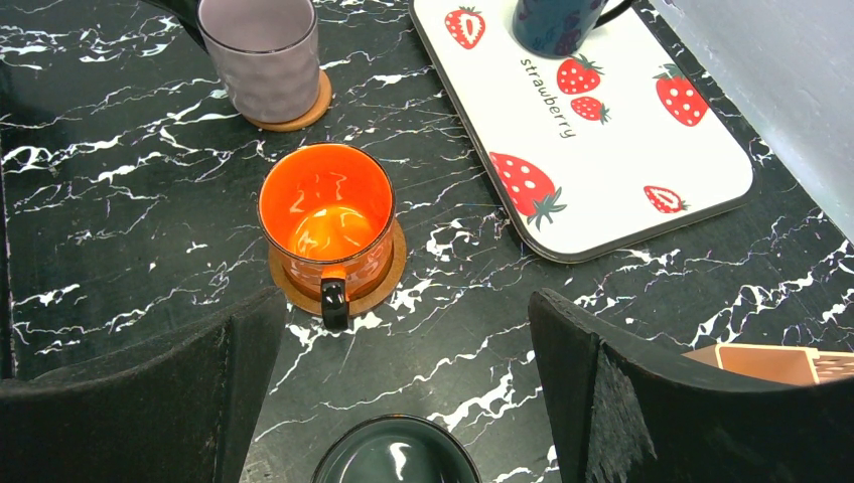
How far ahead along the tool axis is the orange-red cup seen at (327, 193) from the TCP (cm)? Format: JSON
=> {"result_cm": 16.5}
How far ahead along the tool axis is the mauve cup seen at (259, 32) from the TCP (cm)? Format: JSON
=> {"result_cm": 27.7}
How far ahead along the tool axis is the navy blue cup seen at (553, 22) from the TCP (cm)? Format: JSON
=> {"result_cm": 36.7}
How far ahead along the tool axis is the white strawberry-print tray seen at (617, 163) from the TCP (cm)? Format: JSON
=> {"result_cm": 25.1}
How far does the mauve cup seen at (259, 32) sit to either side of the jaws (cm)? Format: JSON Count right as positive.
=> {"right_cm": -12.5}
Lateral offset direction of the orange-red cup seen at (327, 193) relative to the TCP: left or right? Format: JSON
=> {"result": "left"}
